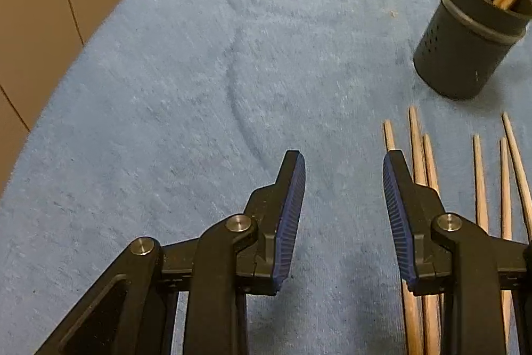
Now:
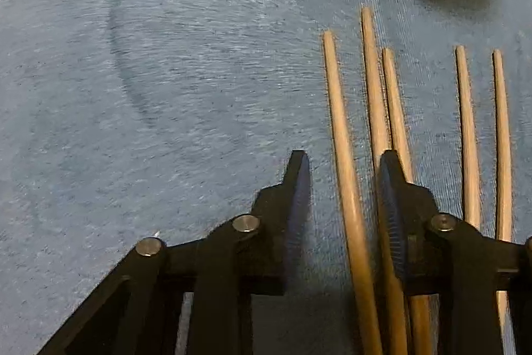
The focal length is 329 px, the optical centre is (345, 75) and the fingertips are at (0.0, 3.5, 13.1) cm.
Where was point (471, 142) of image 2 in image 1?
[483, 199]
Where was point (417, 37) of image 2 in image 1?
[447, 129]
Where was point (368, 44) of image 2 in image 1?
[414, 132]
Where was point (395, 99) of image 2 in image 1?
[432, 171]
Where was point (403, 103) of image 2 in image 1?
[437, 172]
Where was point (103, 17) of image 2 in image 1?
[223, 88]
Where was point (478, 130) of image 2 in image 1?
[488, 193]
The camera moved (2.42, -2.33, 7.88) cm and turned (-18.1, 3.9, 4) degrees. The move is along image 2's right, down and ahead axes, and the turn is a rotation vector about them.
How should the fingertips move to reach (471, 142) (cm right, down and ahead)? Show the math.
Same point in image 1: (483, 199)
Lens distortion: too large to triangulate
Depth by eye ≈ 15.5 cm
Right of the camera ≈ 6.4 cm
Down from the camera ≈ 3.4 cm
Offset = (right, down, depth) - fingertips = (6.4, 3.4, 15.5) - (0.0, 3.5, 13.1) = (6.4, -0.1, 2.4) cm
Would the fingertips close on that exact spot? no
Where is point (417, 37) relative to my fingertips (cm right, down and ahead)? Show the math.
Same point in image 1: (447, 129)
Lens distortion: too large to triangulate
Depth by eye ≈ 18.5 cm
Right of the camera = (x - centre x) · depth / focal length = (417 - 345) · 18.5 / 329 = 4.0 cm
Down from the camera = (y - centre y) · depth / focal length = (37 - 75) · 18.5 / 329 = -2.1 cm
Offset = (right, down, depth) - fingertips = (4.0, -2.1, 18.5) - (0.0, 3.5, 13.1) = (4.0, -5.6, 5.4) cm
Would the fingertips close on that exact spot? no
